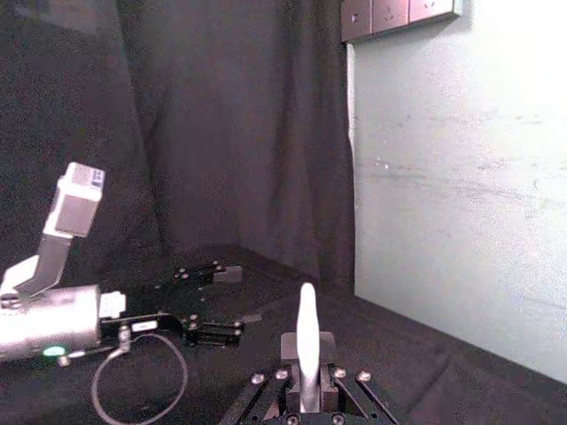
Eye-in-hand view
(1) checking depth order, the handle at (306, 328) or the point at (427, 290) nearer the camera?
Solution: the handle at (306, 328)
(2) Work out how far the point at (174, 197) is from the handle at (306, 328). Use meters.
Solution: about 0.704 m
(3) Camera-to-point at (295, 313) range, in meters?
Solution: about 0.543 m
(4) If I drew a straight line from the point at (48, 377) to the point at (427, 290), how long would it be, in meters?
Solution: about 0.748 m
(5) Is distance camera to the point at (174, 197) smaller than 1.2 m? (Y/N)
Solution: Y
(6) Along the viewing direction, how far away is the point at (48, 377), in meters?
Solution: about 0.417 m
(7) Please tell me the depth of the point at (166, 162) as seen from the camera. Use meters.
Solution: about 0.764 m
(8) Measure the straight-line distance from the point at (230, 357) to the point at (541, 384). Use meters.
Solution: about 0.355 m
